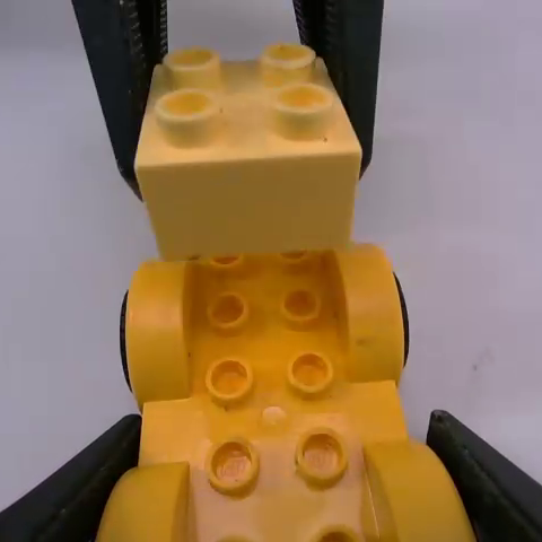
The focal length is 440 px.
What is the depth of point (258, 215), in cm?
6.9
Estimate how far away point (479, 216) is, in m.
0.16
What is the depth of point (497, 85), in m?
0.22
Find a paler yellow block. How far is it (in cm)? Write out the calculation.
Position in the image: (248, 163)
Opposite edges: (136, 158), (356, 142)
Apparent span = √((356 − 136)² + (158 − 142)²) = 221 px
Real span ≈ 3.2 cm
Depth = focal length × real span / apparent span = 440 × 3.2 / 221 = 6.4 cm
